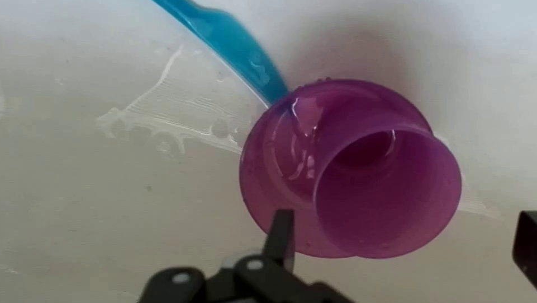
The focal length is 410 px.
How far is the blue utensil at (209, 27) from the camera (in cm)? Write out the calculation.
Physical size ~ 2.2 cm
Edges: (200, 39), (223, 11)
Apparent size = sqrt((223 - 200)**2 + (39 - 11)**2) = 36 px
Depth = focal length * physical size / apparent size = 410 * 2.2 / 36 = 25.1 cm
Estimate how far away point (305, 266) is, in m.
0.336
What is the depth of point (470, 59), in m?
0.262
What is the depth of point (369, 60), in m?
0.260
